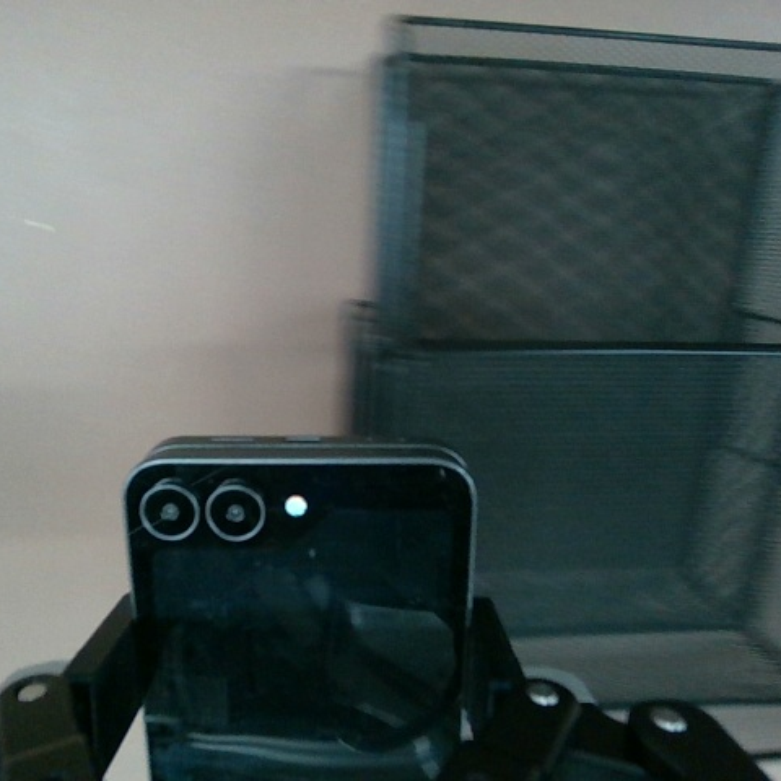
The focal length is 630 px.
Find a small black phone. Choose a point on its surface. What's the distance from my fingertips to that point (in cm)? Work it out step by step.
Where the fingertips would meet: at (312, 622), depth ≈ 16.4 cm
Small black phone: at (301, 565), depth ≈ 13.3 cm
Ahead = object depth - fingertip depth = 13.3 - 16.4 = -3.1 cm
Right of the fingertips ≈ 0.0 cm
Down from the fingertips ≈ -2.3 cm
Straight-line distance = sqrt(ahead^2 + right^2 + down^2) = sqrt((-3.1)^2 + 0.0^2 + (-2.3)^2) = 3.9 cm
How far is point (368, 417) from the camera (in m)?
0.377
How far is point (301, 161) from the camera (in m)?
0.353
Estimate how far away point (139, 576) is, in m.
0.132
